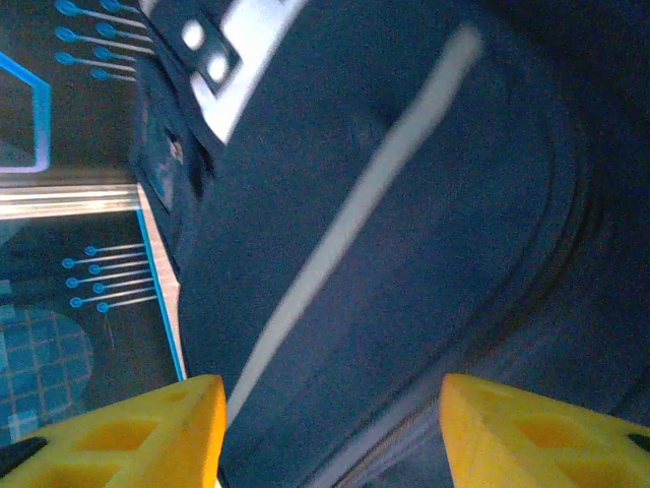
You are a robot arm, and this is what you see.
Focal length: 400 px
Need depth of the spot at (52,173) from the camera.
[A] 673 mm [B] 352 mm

A

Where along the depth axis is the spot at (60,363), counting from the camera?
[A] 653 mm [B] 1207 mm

A

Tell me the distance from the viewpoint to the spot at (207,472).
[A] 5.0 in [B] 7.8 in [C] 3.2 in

C

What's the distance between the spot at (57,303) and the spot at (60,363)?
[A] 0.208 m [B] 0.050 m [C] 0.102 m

C

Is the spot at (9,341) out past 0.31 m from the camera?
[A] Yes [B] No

A

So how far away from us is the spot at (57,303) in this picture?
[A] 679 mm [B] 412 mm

A

